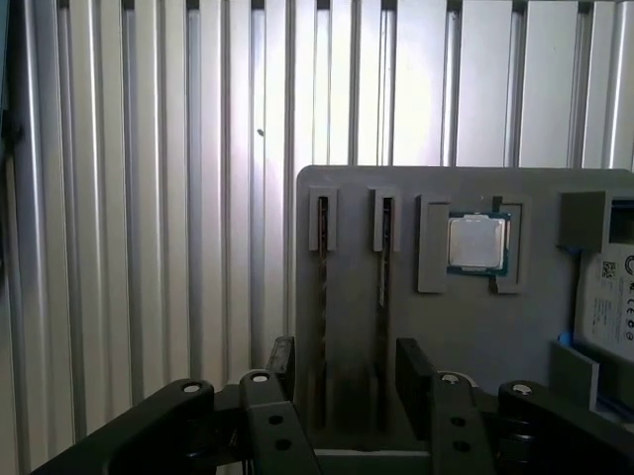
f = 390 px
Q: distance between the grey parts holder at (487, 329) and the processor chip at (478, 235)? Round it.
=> Just about 6 centimeters.
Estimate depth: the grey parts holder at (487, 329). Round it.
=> The depth is 24 centimeters.
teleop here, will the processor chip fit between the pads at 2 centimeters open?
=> No
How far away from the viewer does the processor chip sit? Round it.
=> Roughly 23 centimeters from the viewpoint.
